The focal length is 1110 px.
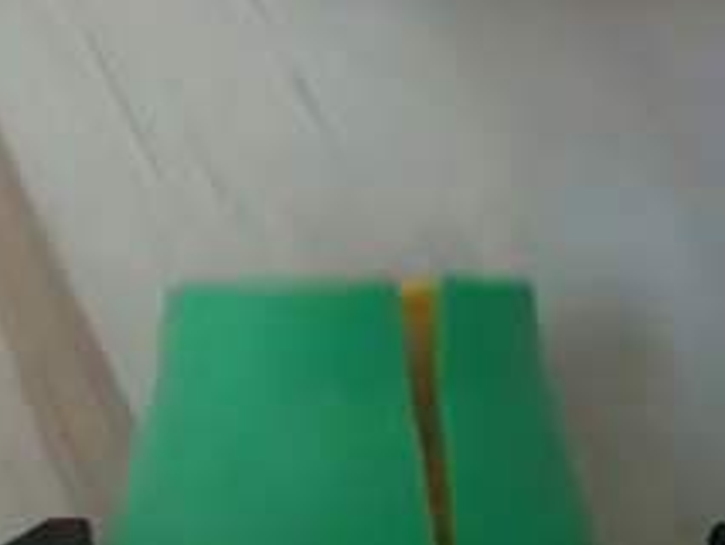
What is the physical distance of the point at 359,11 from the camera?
13.9 centimetres

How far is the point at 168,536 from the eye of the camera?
3.78 inches

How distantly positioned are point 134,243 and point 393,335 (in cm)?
5.1

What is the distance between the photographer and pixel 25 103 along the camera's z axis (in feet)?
0.467

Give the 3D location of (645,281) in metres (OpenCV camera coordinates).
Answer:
(0.033, 0.001, 0.131)

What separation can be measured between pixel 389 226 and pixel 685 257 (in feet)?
0.114

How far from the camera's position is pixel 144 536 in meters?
0.098

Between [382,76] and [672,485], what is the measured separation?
0.060 meters

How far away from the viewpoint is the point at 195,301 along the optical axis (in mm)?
105

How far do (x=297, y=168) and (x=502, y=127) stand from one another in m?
0.025

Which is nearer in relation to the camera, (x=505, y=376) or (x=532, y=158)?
(x=505, y=376)

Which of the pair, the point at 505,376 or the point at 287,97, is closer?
the point at 505,376

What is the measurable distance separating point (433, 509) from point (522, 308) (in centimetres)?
2.3

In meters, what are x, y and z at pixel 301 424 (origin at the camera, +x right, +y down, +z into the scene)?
(-0.006, 0.013, 0.096)

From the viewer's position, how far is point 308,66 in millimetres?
139

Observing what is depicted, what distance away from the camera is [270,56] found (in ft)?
0.458

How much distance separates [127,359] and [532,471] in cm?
5.7

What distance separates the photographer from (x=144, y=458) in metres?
0.103

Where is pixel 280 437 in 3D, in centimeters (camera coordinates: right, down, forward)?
(-0.7, 1.5, 9.6)

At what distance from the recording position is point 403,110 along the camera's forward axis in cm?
13.7
